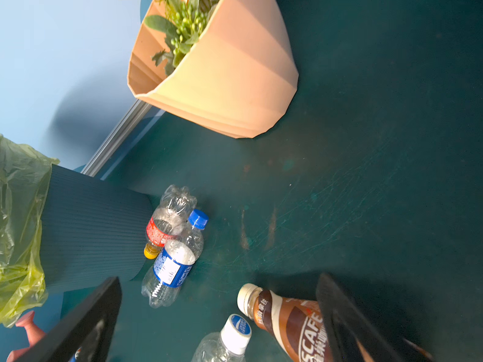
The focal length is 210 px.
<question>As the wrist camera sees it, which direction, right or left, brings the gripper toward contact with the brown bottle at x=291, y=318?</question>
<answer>right</answer>
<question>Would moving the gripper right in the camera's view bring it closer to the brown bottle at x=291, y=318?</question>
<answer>yes</answer>
